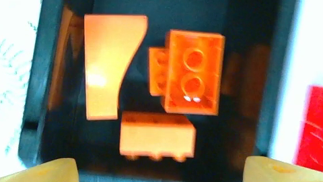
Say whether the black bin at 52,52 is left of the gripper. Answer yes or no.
yes

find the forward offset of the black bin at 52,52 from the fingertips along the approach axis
4.1 centimeters

